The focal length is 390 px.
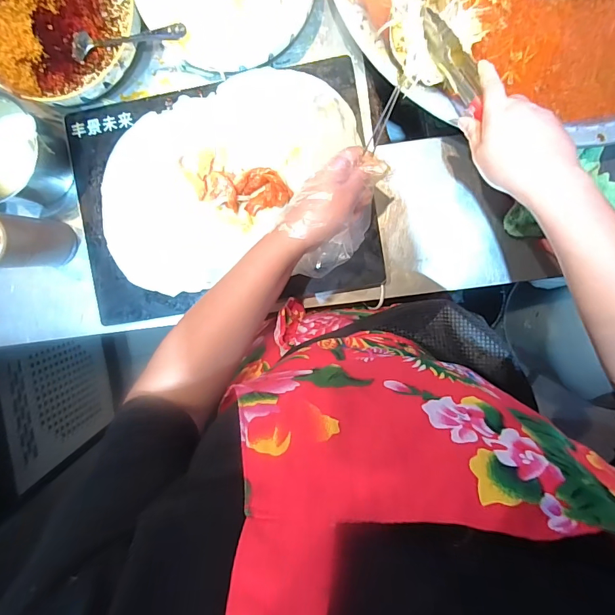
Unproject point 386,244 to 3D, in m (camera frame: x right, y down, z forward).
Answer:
(0.105, -0.088, 0.537)

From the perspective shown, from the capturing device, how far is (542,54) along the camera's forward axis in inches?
18.41

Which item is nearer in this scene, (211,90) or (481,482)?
(481,482)

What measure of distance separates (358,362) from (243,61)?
40.8 cm

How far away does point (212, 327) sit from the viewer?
366 millimetres

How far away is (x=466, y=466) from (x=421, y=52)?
1.411 ft

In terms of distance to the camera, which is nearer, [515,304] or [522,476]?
[522,476]

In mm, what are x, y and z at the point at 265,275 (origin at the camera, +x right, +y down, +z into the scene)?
(-42, -32, 375)

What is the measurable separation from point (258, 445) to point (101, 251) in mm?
430

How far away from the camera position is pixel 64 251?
541mm

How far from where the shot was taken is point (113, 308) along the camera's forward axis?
53.8cm

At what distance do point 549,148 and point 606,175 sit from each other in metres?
0.226

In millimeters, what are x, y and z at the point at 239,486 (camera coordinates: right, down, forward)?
(-35, 88, 204)

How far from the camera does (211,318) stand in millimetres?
369

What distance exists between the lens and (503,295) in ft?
3.500

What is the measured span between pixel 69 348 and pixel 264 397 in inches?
39.84

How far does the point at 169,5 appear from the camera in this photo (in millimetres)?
442

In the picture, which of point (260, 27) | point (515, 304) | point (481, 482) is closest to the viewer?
point (481, 482)

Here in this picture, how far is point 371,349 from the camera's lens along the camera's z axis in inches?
14.25

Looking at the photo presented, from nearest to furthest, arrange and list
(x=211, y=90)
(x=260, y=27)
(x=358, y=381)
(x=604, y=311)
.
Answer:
(x=358, y=381)
(x=604, y=311)
(x=260, y=27)
(x=211, y=90)

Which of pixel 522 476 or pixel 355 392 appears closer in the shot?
pixel 522 476

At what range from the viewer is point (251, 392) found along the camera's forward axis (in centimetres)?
25.7

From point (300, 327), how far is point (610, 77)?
475 millimetres
